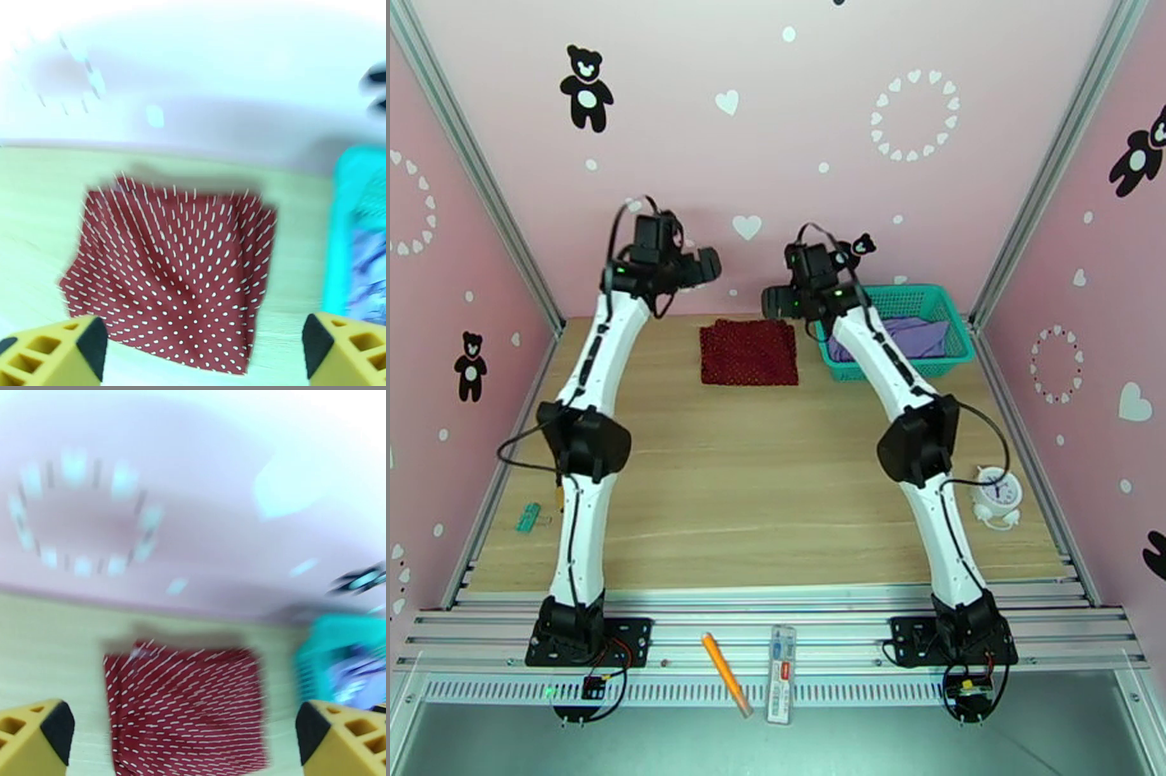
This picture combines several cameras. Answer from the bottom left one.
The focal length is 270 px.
**How far forward of the tool tip is the cloth at x=185, y=708, along the tool axis?**
approximately 15.5cm

